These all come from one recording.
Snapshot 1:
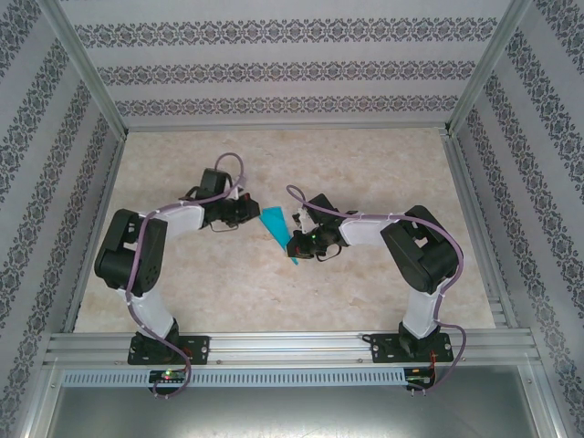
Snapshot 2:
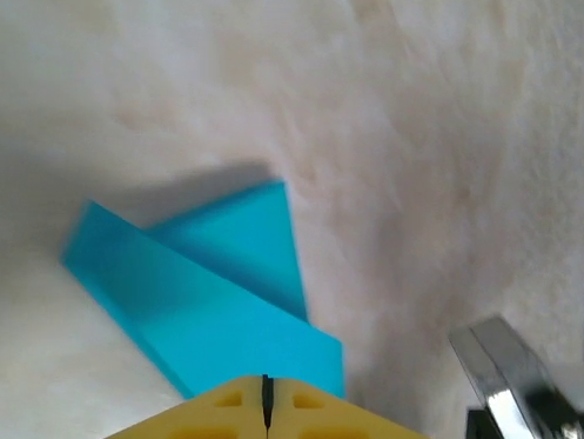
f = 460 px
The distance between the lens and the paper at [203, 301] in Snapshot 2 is 139 mm.
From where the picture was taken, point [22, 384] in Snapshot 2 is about 107 mm away.
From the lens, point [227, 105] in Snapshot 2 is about 151 mm away.
